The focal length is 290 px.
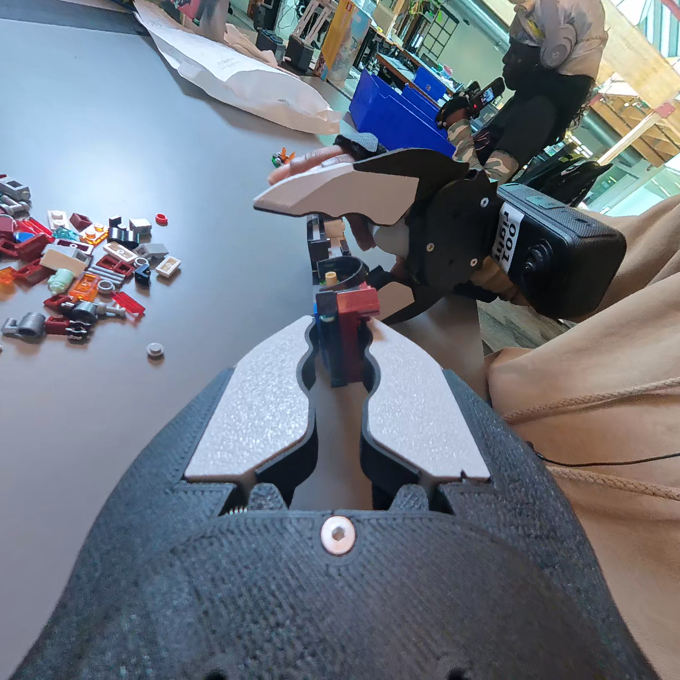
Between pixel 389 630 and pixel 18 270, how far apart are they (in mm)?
211

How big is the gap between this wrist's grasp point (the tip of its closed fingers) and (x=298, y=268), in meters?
0.132

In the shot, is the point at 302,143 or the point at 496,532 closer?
the point at 496,532

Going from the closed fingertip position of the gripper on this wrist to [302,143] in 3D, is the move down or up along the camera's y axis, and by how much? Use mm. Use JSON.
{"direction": "up", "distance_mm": 289}

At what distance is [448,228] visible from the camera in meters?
0.183

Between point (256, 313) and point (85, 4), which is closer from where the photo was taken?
point (256, 313)

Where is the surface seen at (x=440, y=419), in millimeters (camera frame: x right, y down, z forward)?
(27, 22, 77)

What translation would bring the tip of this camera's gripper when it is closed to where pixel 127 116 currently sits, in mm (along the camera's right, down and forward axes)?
(-193, -194, 115)

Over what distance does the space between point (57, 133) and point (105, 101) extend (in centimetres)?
8.1

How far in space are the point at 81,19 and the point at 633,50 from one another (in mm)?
6699

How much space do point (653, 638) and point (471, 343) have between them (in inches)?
9.79

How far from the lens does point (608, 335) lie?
0.757 ft

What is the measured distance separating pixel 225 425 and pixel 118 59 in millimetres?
452

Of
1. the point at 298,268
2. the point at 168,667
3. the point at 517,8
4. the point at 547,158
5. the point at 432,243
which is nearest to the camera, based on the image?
the point at 168,667

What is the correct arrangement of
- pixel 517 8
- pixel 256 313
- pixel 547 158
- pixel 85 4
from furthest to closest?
pixel 547 158
pixel 517 8
pixel 85 4
pixel 256 313

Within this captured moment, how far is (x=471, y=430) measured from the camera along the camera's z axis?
0.243 feet

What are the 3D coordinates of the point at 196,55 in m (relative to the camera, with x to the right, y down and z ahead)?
(-0.172, -0.342, 0.343)

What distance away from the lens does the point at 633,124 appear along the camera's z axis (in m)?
4.500

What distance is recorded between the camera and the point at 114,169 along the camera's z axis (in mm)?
216

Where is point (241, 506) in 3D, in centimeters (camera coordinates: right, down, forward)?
(-2.2, 3.8, 6.5)

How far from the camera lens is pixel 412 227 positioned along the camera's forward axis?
0.188 meters

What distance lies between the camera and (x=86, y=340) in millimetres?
143

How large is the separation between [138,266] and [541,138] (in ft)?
4.170

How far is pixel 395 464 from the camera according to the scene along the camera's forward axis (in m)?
0.067

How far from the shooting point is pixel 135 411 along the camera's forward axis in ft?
0.447

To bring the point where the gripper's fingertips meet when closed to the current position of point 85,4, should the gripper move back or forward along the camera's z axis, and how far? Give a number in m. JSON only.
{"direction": "forward", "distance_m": 0.196}
